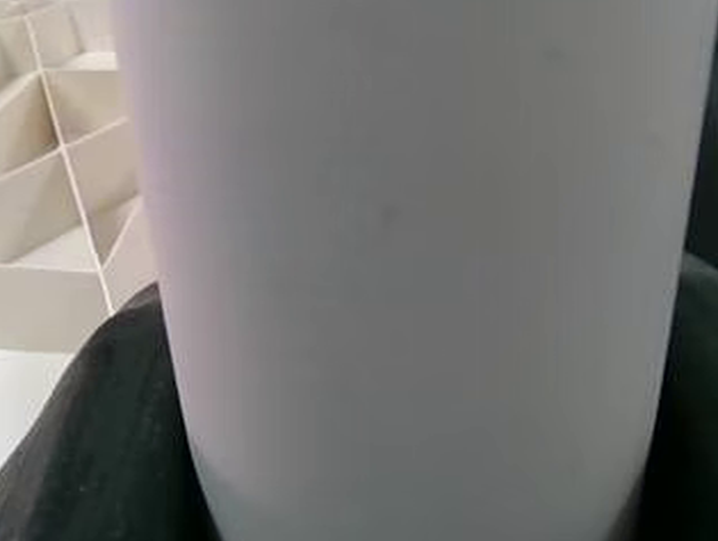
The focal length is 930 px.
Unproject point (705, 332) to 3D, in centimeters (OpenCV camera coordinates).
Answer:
(2.5, 0.4, 6.8)

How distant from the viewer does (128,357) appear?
0.222 feet

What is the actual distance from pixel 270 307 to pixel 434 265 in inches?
0.40

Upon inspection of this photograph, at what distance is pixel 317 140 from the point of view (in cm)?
5.2

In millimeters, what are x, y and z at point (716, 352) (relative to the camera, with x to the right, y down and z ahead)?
(25, 6, 66)

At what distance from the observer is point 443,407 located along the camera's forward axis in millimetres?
56

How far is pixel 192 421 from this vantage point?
0.211 feet

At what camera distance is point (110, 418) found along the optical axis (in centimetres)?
6.3

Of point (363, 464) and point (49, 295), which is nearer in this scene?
point (363, 464)

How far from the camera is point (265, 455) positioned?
0.060m

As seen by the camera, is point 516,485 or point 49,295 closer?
point 516,485

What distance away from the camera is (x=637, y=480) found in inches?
2.62

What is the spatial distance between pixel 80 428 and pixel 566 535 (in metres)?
0.033

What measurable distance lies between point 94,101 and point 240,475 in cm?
38.7

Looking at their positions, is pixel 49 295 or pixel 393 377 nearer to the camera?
pixel 393 377

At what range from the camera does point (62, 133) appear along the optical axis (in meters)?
0.410

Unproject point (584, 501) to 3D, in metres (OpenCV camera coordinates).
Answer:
(0.015, 0.015, 0.062)

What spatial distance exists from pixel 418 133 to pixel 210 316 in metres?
0.018

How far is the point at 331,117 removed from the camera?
0.052 m
